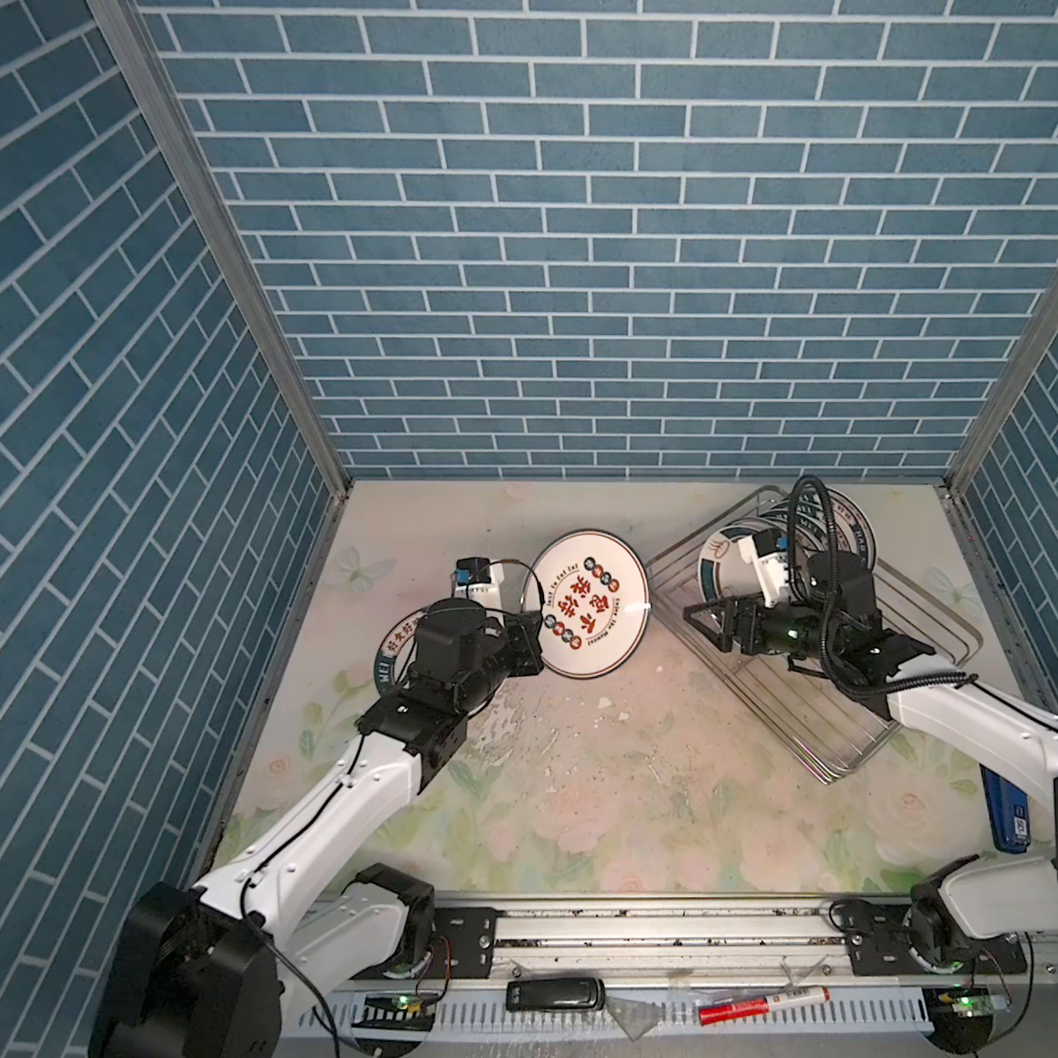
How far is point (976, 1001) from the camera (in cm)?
72.3
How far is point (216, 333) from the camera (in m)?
0.908
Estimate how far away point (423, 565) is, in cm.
111.3
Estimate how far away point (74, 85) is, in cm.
67.6
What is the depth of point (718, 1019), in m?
0.705
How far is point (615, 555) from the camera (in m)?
0.883
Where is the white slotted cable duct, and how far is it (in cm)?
(453, 1018), 70.9 cm
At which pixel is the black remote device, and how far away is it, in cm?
(541, 994), 75.1 cm
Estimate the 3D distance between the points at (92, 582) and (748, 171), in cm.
90.7
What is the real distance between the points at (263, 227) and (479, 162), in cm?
32.6
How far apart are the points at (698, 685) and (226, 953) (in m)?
0.676
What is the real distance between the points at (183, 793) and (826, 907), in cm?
81.7
